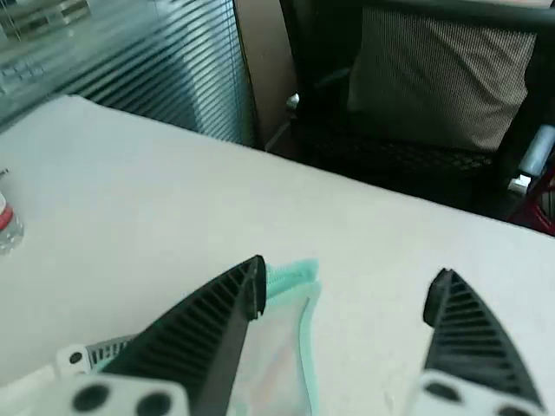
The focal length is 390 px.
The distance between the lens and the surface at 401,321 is 15.5 inches.
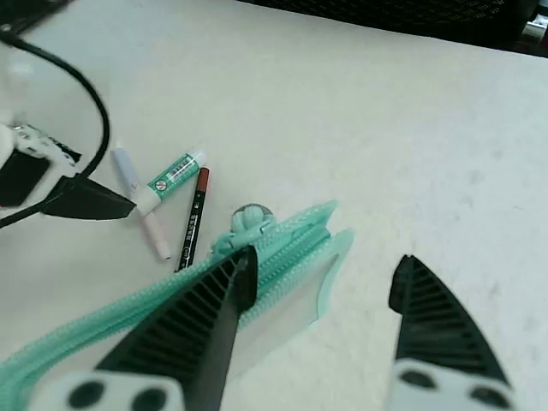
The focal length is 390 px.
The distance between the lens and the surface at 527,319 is 11.1 inches.
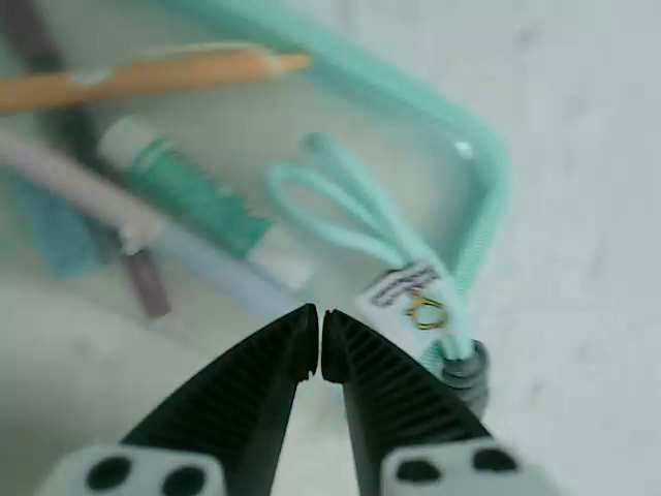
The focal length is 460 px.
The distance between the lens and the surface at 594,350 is 8.0 inches.
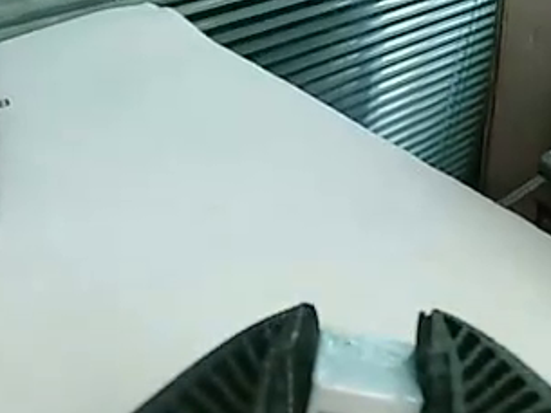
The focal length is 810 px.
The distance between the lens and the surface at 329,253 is 19.5 inches.
